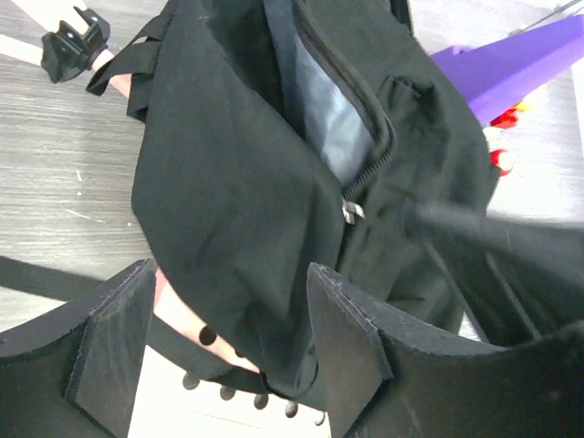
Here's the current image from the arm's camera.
Input: How far ahead of your fingertips is the zipper at [360, 96], counting only the way the gripper faces? Round it.
Output: roughly 4 inches
Input: quick check: the zipper at [360, 96] left or right of the tool tip
Output: right
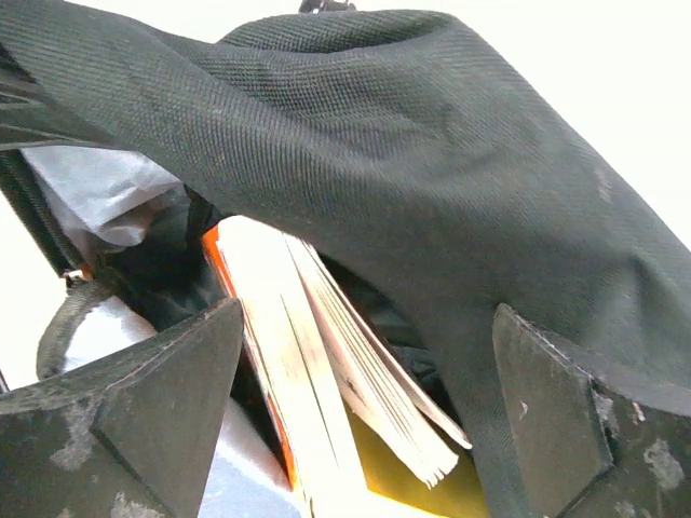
Input: quick check: the book left or right of the tool tip
Output: left
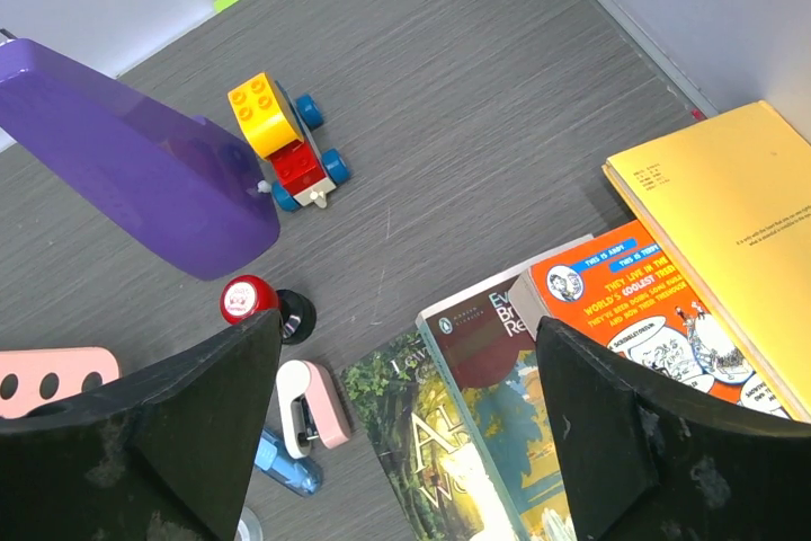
Input: quick check: the small toy at [277, 124] left or right of the tool tip
Output: left
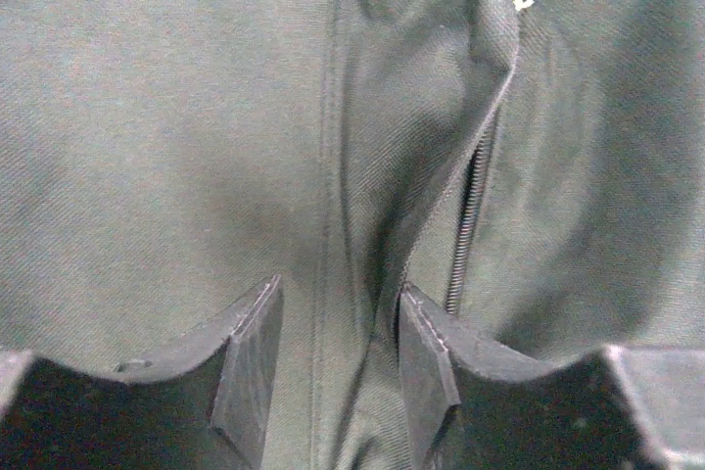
Input: quick check: the zipper at [480, 161] left or right of the tool tip
Output: right
